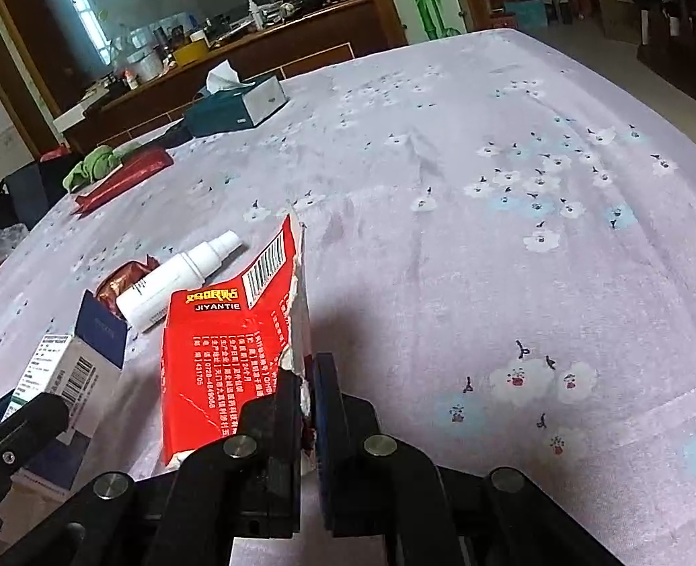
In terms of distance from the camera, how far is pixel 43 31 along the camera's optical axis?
104.6cm

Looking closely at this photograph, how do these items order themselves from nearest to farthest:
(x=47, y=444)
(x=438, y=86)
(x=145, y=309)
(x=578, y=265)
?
(x=47, y=444) → (x=578, y=265) → (x=145, y=309) → (x=438, y=86)

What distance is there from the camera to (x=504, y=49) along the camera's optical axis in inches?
19.68

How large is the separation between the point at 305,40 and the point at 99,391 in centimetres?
108.1

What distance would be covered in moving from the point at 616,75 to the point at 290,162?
2.736 metres

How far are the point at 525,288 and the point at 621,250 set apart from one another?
0.199 feet

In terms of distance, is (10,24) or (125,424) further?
(10,24)

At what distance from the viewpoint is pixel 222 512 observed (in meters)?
0.063

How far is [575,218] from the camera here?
0.213m

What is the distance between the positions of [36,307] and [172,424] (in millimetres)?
354

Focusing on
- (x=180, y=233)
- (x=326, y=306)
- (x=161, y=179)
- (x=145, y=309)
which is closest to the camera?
(x=326, y=306)

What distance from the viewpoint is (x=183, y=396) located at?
13.0 centimetres

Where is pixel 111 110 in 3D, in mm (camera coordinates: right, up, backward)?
(-779, 572, -1127)

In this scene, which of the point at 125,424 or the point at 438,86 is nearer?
the point at 125,424

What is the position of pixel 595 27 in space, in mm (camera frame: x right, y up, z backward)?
(2429, 2291, -2819)

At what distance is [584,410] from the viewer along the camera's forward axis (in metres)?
0.136

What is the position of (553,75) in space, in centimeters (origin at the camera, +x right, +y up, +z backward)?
(23.9, 22.4, -38.0)

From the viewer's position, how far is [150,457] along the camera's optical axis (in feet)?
0.584

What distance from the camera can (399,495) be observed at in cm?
6.8

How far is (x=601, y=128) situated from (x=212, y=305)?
0.313 m

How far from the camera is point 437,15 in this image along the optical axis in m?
1.045

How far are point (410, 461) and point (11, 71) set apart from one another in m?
1.951

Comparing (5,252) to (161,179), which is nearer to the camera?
(161,179)
